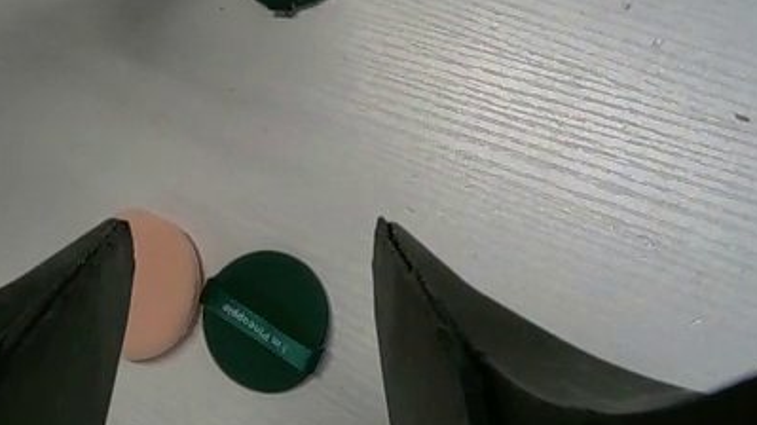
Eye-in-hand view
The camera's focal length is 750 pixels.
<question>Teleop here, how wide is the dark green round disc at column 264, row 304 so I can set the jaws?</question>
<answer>Something like 5.0 cm.</answer>
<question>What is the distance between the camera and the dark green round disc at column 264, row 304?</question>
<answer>The dark green round disc at column 264, row 304 sits about 28.2 cm away.</answer>
